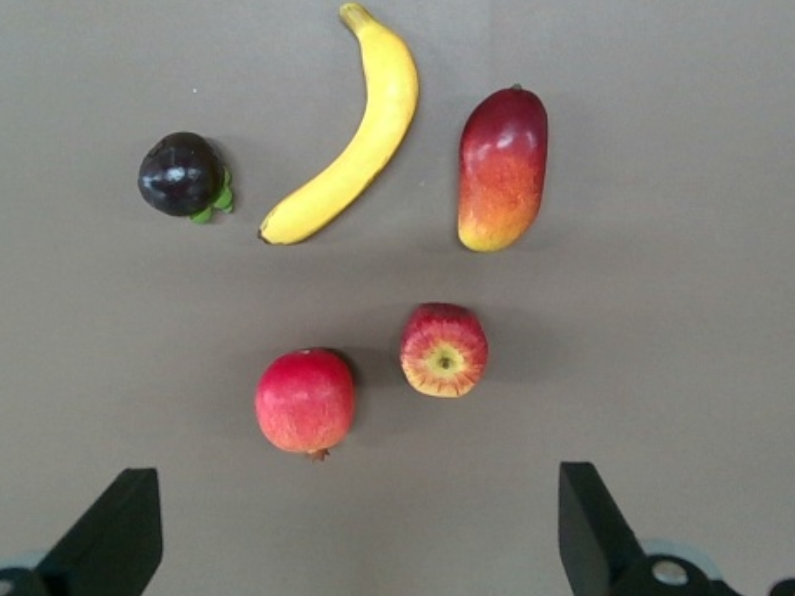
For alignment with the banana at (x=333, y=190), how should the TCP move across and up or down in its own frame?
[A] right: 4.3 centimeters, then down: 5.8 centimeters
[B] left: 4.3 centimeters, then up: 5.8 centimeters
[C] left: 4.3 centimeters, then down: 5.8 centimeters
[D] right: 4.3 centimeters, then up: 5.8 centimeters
[B]
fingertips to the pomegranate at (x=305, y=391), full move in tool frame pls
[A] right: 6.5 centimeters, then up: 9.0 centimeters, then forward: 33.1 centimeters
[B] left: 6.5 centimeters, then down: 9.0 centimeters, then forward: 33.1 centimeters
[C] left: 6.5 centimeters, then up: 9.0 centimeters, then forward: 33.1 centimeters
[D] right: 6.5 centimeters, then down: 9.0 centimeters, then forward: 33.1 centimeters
[B]
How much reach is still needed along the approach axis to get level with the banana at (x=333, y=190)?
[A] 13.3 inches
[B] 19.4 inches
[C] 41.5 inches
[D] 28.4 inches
[A]
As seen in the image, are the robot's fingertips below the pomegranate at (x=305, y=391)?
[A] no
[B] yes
[B]
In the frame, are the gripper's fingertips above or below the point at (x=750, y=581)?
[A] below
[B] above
[B]
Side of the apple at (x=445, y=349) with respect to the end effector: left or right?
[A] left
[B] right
[B]
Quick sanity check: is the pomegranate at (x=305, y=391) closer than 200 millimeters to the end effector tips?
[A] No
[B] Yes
[A]
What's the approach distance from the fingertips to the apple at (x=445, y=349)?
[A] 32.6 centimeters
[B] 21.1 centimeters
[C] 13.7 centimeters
[A]
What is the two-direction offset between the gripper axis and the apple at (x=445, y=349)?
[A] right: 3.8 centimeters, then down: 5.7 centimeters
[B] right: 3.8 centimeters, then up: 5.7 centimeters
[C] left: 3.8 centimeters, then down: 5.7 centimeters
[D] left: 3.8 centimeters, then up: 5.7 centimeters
[A]
